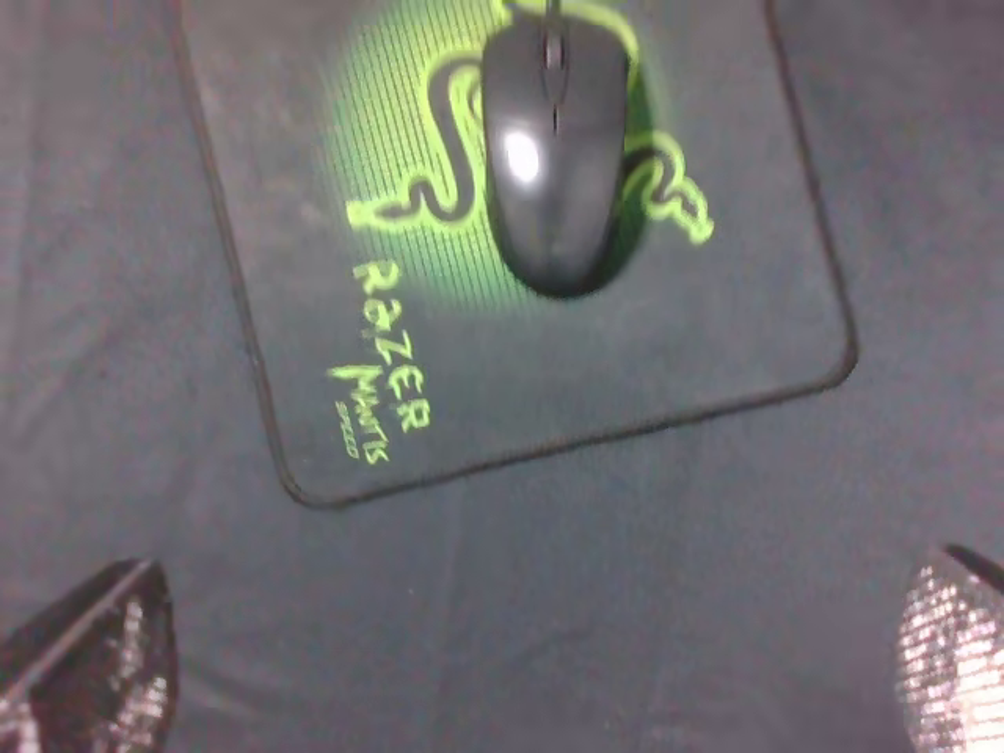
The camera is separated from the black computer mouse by 36.8 centimetres.
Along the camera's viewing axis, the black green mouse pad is 39.4 centimetres out.
